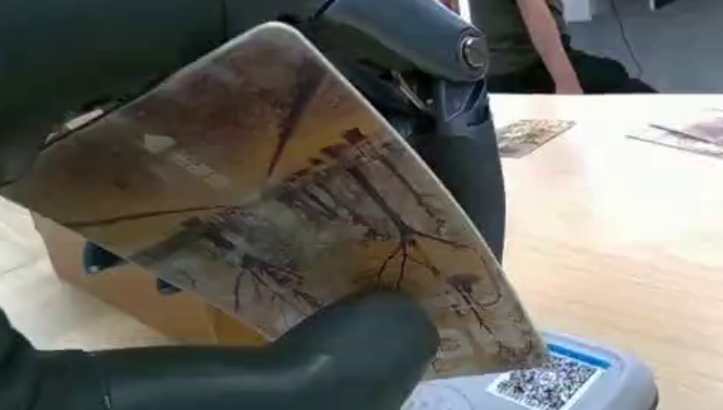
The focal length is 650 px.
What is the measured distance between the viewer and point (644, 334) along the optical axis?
211mm

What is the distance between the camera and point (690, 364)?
0.627ft

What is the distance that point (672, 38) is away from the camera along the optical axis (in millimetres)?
2192

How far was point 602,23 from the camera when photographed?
2.30m

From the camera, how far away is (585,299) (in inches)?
9.42

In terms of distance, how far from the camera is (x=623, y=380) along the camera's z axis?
0.515 ft

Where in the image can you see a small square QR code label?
[548,383]

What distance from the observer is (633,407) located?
155 mm
